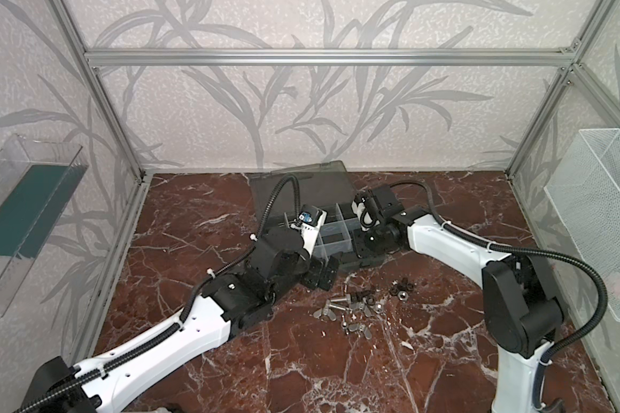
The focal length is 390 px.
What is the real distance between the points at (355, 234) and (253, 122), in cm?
48.6
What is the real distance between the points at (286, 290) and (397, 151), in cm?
74.6
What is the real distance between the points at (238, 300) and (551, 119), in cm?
101.3
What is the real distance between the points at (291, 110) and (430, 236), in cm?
61.7
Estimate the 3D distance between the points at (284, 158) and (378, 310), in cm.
56.0
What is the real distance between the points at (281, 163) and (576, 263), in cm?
90.1
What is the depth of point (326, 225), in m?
1.047
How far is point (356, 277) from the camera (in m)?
1.004
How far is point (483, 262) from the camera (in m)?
0.552
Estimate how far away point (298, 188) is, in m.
0.640
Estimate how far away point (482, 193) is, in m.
1.192
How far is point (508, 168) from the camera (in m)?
1.270
